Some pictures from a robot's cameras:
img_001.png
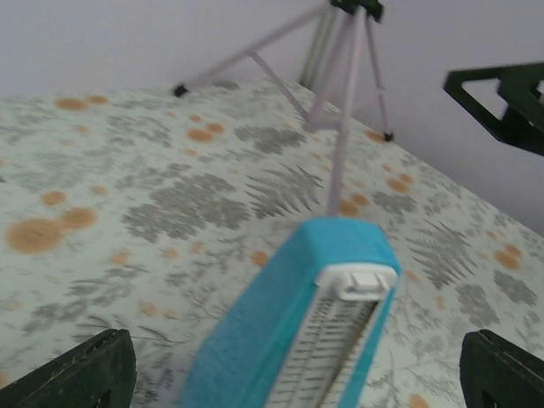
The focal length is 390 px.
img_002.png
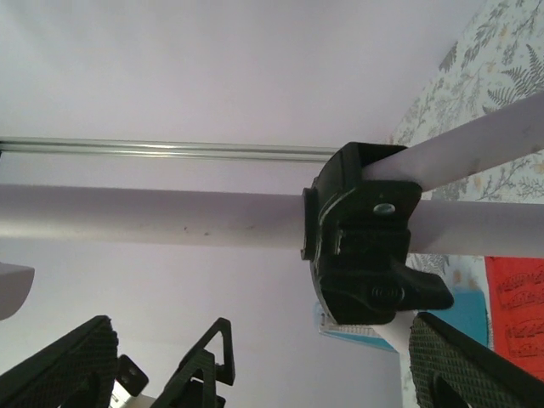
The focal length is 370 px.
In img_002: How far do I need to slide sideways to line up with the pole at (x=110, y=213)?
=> 5.3cm to the left
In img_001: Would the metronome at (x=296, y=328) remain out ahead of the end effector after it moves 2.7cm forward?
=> yes
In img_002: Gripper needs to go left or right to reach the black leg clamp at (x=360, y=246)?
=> right
